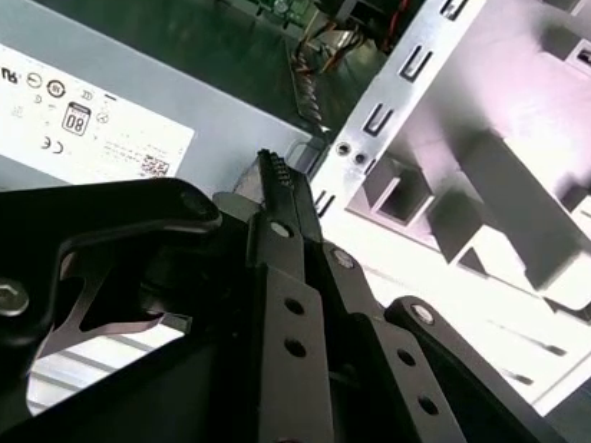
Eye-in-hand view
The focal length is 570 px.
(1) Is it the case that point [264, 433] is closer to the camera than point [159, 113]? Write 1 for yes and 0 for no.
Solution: 1
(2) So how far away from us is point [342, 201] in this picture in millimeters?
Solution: 216 mm
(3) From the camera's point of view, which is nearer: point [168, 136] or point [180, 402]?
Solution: point [180, 402]
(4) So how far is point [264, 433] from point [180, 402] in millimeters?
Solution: 15 mm
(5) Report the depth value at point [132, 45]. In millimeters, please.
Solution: 197 mm
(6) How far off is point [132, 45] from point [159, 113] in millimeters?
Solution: 26 mm
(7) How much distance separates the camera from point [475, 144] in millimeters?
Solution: 392 mm
